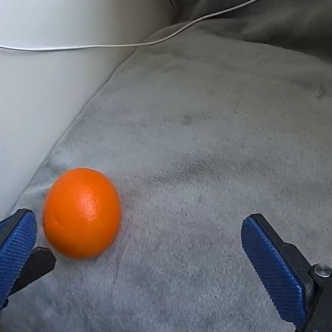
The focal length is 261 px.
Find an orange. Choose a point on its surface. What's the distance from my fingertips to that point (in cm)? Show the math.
Where the fingertips would meet: pixel (138, 213), depth ≈ 12.9 cm
Orange: pixel (82, 213), depth ≈ 17.9 cm
Forward = object depth - fingertip depth = 17.9 - 12.9 = 5.0 cm
Right of the fingertips ≈ -4.0 cm
Down from the fingertips ≈ 1.5 cm
Straight-line distance = sqrt(forward^2 + right^2 + down^2) = sqrt(5.0^2 + (-4.0)^2 + 1.5^2) = 6.6 cm
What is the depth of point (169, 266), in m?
0.171
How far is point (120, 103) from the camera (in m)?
0.281
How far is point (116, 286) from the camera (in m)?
0.179
